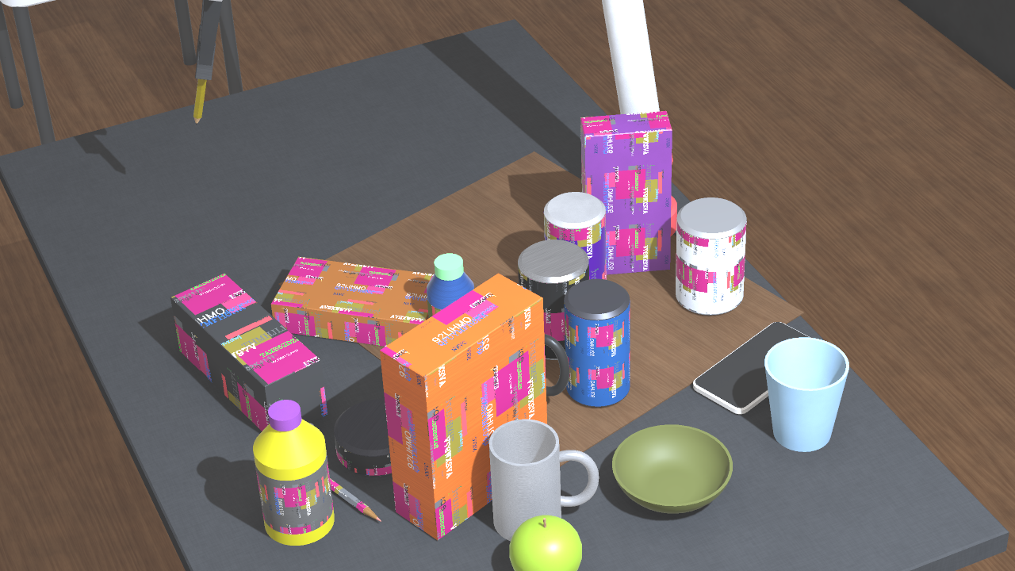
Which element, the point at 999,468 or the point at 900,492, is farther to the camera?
the point at 999,468

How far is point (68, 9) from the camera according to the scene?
14.912 ft

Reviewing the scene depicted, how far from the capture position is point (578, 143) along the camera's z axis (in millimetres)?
2457

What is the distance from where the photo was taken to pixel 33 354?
11.659 feet

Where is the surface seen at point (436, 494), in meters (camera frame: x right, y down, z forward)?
(-0.067, 0.196, 1.881)

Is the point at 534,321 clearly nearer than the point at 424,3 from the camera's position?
Yes

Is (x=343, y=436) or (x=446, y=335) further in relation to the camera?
(x=343, y=436)

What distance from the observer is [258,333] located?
6.766 ft

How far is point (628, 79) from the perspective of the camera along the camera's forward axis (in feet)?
7.099

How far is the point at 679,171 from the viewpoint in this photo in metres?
3.935

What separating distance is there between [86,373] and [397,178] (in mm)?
1281

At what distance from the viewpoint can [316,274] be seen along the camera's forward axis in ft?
7.208

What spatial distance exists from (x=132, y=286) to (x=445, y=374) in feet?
1.909

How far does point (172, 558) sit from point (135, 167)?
0.893 metres

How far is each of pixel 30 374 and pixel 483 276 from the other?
1509 mm

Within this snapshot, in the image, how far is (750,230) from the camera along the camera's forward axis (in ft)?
12.369

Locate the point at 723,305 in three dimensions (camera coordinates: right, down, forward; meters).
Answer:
(0.233, 0.022, 2.164)
